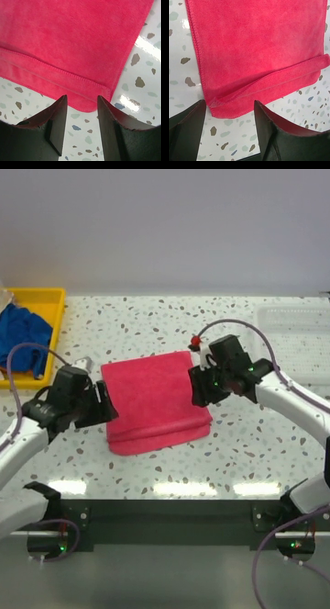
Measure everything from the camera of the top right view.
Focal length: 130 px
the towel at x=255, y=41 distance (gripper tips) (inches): 5.4
